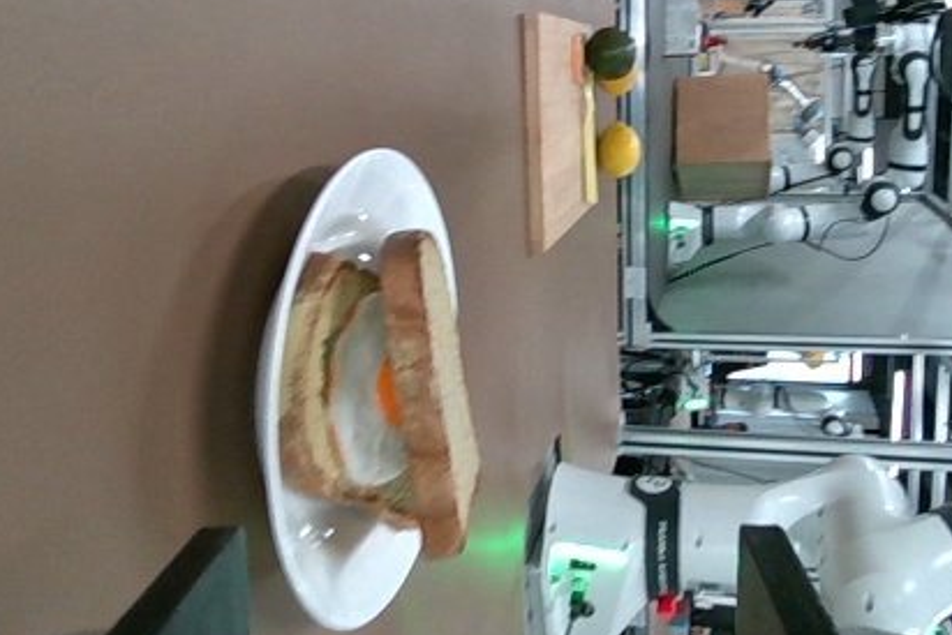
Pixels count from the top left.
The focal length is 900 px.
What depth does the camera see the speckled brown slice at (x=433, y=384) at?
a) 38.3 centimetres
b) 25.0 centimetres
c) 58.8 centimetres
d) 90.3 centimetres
a)
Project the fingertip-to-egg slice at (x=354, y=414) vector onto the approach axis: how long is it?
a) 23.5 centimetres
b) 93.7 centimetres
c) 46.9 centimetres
a)
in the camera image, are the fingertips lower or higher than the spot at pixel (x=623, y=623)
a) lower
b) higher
b)
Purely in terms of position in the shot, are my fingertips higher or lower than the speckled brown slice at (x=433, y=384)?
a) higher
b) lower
b)
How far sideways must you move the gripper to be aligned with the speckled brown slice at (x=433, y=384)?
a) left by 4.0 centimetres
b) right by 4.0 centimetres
a)
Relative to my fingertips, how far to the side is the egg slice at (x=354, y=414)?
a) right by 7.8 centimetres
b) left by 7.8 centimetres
b)
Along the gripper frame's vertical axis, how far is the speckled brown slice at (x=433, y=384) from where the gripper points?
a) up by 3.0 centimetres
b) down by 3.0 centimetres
b)
